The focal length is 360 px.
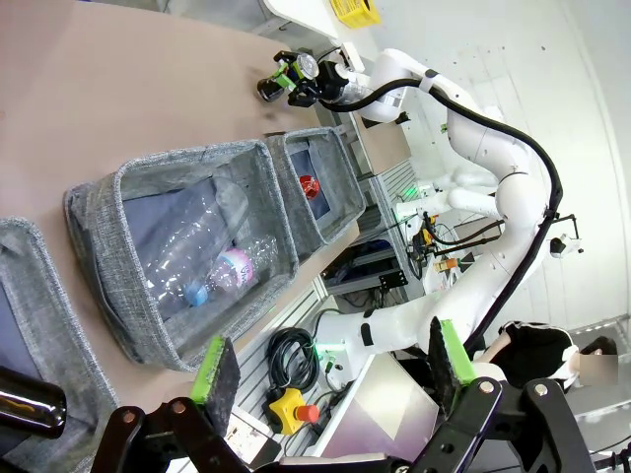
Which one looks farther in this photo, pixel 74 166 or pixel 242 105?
pixel 242 105

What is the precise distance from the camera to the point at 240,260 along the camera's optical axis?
0.486m

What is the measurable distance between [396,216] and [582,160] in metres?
2.205

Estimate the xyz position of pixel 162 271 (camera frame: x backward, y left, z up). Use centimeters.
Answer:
(-42.6, 19.6, -3.8)

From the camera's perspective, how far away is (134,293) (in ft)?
0.990

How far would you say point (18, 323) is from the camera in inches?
9.94

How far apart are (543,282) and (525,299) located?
272 millimetres

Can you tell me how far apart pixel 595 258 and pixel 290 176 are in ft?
11.714

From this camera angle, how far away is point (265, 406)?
27.85 inches

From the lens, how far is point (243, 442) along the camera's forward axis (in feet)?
1.765

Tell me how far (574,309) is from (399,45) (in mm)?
3223

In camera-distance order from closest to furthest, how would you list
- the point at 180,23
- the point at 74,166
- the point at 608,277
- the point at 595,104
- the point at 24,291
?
1. the point at 24,291
2. the point at 74,166
3. the point at 180,23
4. the point at 595,104
5. the point at 608,277

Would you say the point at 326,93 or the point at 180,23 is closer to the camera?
the point at 180,23

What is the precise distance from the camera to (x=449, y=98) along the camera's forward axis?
2.050 feet

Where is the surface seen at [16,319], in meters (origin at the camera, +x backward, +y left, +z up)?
(-0.252, 0.289, -0.075)

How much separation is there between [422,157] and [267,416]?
9.737 feet

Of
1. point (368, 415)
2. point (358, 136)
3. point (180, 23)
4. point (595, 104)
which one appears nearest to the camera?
point (180, 23)

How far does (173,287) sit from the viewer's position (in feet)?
1.430

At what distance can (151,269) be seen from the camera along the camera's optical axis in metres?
0.412

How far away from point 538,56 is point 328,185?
9.539ft

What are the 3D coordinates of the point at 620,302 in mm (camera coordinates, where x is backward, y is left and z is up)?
(-2758, -3211, -636)

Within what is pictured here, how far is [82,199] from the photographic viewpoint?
0.319 meters

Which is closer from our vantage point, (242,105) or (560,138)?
(242,105)
